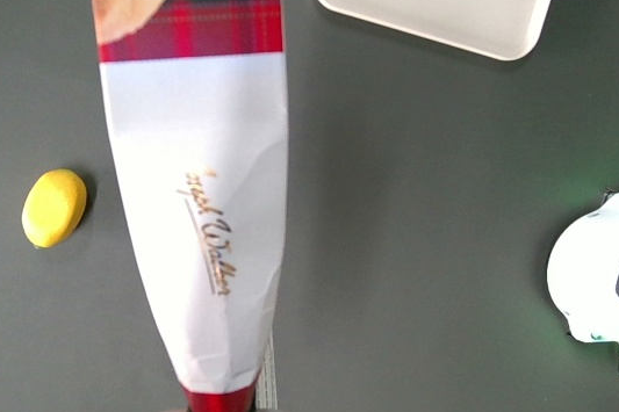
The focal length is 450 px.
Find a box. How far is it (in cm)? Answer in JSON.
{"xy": [198, 187], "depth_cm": 10.0}
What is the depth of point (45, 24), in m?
0.455
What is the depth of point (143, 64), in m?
0.093
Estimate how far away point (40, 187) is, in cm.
44.8
